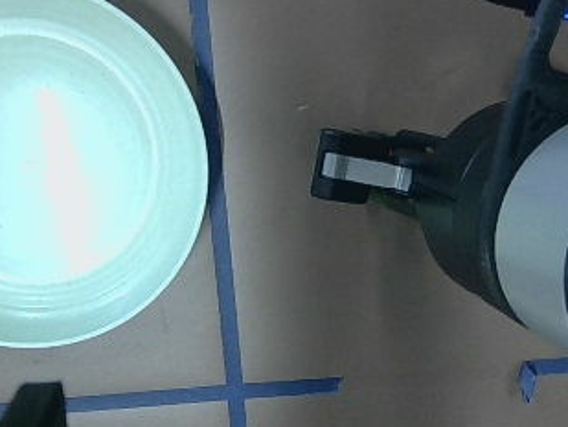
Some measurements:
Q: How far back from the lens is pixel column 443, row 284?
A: 490 millimetres.
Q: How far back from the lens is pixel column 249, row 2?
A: 449 millimetres.
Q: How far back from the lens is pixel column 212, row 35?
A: 453 millimetres.
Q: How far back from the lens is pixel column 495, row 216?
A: 249 millimetres.
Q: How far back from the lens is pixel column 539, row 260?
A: 224 millimetres.
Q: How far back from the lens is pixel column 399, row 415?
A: 511 millimetres.
